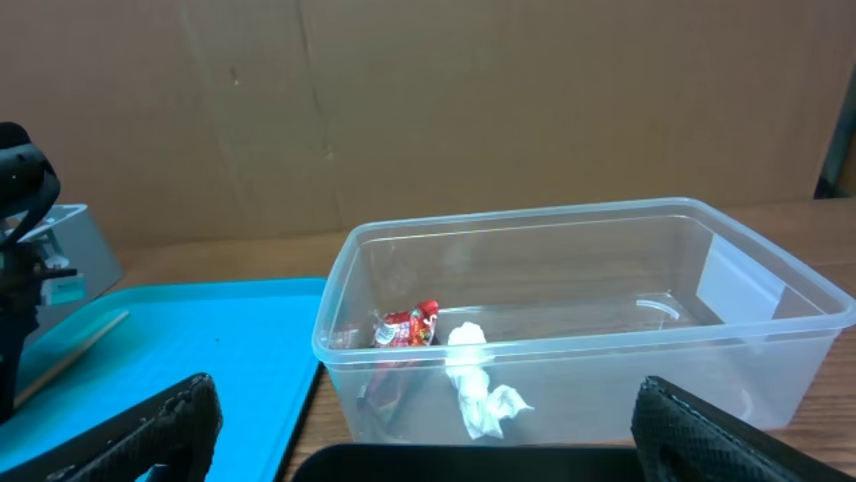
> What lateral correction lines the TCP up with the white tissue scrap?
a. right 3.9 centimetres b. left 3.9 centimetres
a
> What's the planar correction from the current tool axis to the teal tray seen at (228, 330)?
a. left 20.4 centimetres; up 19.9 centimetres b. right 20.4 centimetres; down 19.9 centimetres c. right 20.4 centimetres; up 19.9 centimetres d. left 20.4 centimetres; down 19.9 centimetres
d
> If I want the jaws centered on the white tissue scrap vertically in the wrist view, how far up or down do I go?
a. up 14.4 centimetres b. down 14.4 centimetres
b
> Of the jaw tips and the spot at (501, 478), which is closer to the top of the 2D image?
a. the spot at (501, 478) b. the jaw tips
b
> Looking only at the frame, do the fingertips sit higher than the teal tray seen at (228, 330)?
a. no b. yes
a
